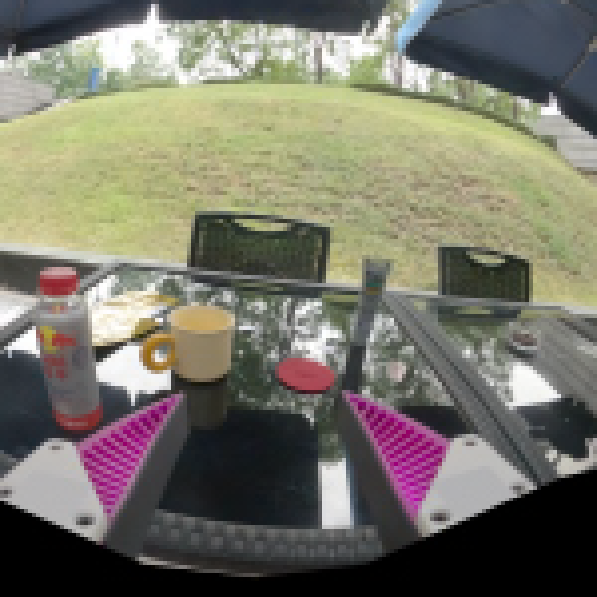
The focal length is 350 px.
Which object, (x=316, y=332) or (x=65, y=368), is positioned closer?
(x=65, y=368)

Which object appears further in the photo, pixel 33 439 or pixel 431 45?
pixel 431 45

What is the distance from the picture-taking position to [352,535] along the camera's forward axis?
257 millimetres

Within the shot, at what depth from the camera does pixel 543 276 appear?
12.213ft

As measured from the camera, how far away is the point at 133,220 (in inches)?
120.95

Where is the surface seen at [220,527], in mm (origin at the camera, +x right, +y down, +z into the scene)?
(-59, 203, 249)

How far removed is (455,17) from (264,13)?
1.103 metres

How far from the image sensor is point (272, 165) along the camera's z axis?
148.27 inches

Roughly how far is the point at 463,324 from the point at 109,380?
2.626ft

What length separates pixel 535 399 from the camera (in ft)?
1.609

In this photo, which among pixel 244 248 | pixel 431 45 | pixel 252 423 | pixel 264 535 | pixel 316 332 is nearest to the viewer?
pixel 264 535

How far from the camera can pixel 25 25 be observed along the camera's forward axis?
121.0 cm

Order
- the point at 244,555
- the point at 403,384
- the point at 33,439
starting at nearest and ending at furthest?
the point at 244,555 < the point at 33,439 < the point at 403,384

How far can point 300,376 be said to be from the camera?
0.522 metres

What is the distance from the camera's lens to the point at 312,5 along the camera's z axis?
1394 millimetres

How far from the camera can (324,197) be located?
360.3 cm

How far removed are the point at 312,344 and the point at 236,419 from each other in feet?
0.848

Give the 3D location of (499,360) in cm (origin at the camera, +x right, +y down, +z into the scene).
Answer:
(43.1, 14.0, 64.2)

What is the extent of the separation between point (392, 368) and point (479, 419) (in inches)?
7.49

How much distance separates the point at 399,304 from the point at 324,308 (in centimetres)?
22.3

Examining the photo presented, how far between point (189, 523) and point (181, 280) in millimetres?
716

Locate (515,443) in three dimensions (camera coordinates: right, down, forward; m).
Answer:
(0.312, 0.212, 0.382)

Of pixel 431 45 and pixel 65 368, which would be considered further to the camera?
pixel 431 45
